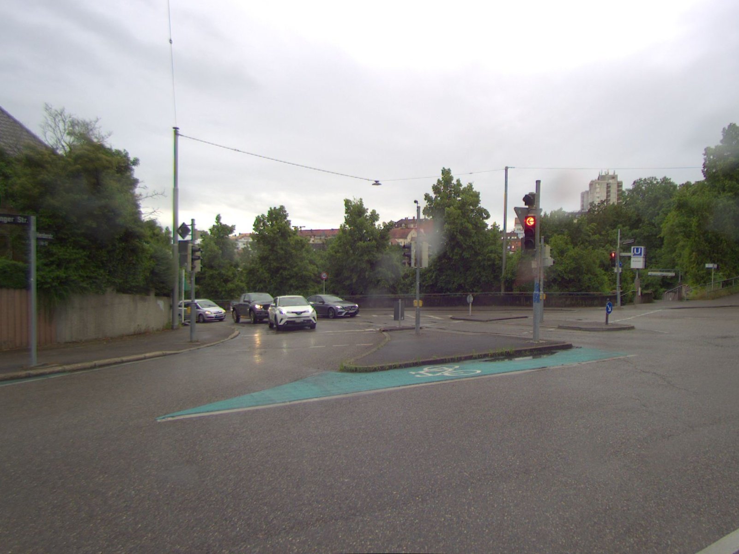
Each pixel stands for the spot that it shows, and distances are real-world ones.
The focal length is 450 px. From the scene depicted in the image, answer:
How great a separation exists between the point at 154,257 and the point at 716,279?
1290 inches

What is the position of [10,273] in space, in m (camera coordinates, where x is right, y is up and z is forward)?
(-9.57, 0.10, 12.73)

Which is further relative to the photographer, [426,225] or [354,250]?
[354,250]

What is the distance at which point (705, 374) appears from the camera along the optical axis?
706 cm

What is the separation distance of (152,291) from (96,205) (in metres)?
7.33

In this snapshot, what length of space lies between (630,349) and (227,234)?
46.8 m

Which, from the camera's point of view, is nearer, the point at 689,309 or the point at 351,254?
the point at 689,309

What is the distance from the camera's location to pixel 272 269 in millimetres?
45651

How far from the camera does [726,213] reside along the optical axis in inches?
1149

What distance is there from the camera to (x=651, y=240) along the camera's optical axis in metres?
72.2

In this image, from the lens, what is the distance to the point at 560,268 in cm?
2865

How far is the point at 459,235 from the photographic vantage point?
107 feet

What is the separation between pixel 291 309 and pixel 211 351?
812cm

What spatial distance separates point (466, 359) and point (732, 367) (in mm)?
4664

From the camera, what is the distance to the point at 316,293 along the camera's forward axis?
41.2 m

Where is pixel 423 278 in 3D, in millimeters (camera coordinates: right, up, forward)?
(4353, -113, 35903)

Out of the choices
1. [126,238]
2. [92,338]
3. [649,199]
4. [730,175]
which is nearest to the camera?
[92,338]

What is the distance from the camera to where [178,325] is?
2183 cm

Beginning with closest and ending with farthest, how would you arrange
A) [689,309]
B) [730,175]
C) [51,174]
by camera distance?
[51,174] < [689,309] < [730,175]

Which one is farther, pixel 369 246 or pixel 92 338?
pixel 369 246

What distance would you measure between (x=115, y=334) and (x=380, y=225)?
2715cm

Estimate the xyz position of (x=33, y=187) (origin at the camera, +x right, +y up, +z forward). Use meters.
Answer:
(-8.70, 2.24, 12.35)

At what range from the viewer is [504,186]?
104 ft
